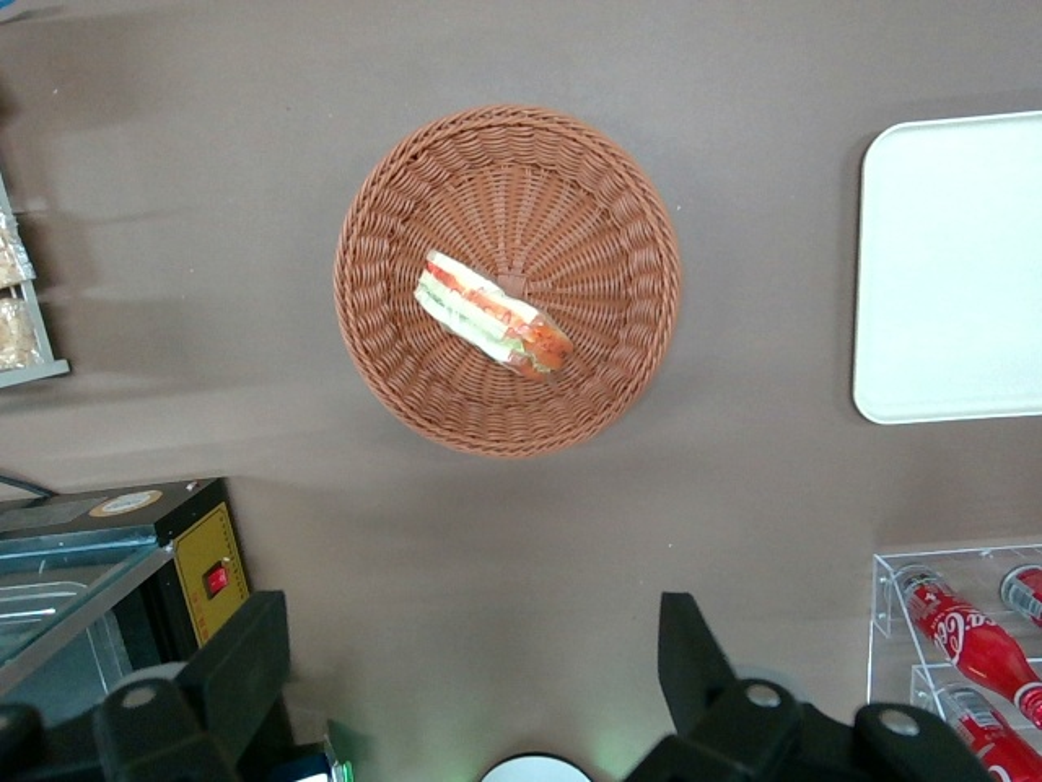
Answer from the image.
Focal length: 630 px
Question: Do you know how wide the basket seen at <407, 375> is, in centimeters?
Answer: 29.0 cm

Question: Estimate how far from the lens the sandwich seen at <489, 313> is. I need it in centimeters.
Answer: 48.2 cm

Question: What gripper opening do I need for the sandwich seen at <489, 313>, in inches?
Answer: 1.8 in

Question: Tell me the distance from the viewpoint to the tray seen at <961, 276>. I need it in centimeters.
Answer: 56.1 cm

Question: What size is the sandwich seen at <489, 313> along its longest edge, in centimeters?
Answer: 14.1 cm

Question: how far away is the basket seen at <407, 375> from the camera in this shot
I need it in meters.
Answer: 0.581 m

